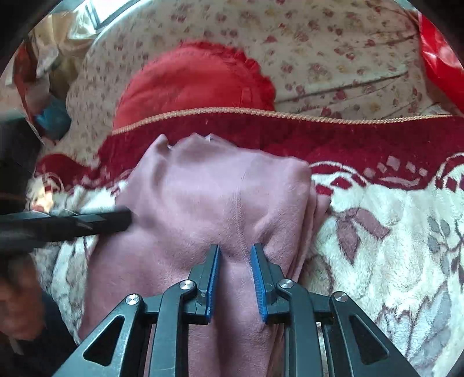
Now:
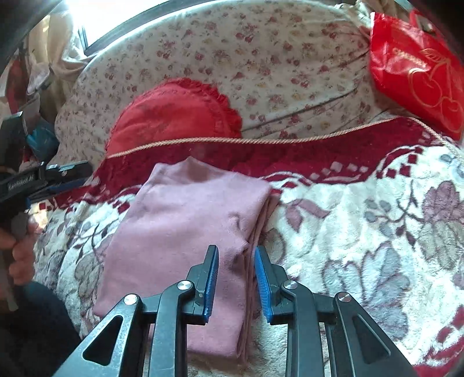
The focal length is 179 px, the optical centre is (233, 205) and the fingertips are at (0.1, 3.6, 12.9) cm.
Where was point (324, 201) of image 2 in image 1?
[384, 212]
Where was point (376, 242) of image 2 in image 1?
[436, 283]
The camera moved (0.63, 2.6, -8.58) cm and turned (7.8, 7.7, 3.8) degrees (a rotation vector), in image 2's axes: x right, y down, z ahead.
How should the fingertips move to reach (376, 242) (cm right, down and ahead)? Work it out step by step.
Same point in image 1: (436, 283)
Lens distortion: too large to triangulate
Depth by eye: about 17.0 cm
Right of the camera: about 18.1 cm
Down from the camera: about 4.6 cm
From the fingertips = (right, down, depth) - fingertips = (18.1, 4.6, 17.0) - (0.1, 3.6, 12.9) = (18.0, 1.0, 4.1) cm
Between the fingers? no
